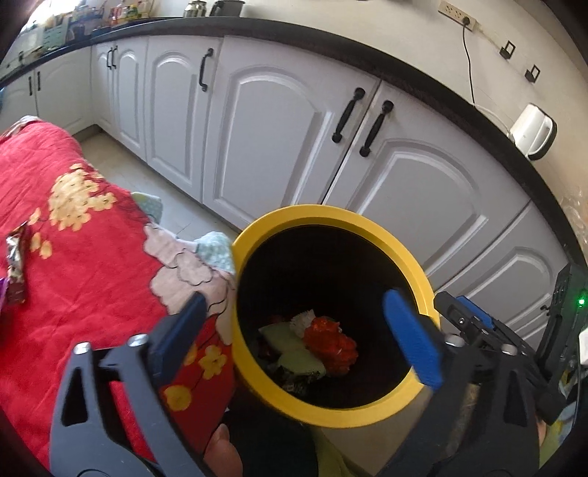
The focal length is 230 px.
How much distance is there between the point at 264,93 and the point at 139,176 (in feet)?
2.682

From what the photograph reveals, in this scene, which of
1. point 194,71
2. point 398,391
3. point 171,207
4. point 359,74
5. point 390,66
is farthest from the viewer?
point 171,207

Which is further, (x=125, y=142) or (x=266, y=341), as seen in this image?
(x=125, y=142)

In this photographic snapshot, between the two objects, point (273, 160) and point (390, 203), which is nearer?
point (390, 203)

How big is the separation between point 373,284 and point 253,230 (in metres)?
0.209

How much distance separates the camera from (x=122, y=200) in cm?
15.0

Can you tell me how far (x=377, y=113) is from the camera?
36.0 centimetres

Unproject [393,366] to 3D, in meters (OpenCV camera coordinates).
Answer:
(0.132, 0.176, 0.241)

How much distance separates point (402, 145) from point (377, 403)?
414 mm

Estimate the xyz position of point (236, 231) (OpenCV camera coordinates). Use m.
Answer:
(-0.220, -0.009, 0.846)

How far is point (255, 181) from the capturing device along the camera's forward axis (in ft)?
2.006

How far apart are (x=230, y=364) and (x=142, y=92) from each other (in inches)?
37.89

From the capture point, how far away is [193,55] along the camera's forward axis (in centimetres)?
43.6

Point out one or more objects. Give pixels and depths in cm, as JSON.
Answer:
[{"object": "yellow-rimmed bin", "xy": [331, 217], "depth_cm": 30.7}]

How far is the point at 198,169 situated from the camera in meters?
0.697

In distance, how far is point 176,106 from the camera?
0.574 meters

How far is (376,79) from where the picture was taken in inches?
12.67

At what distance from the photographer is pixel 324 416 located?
0.141 m
